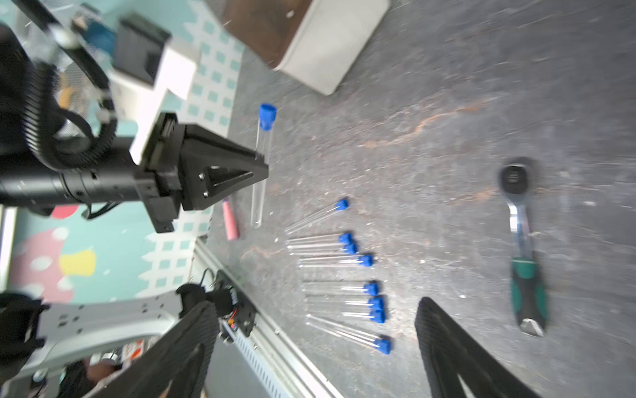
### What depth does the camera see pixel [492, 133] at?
about 254 mm

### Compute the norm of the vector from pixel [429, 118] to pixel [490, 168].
about 96 mm

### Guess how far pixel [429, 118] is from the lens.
about 302 mm

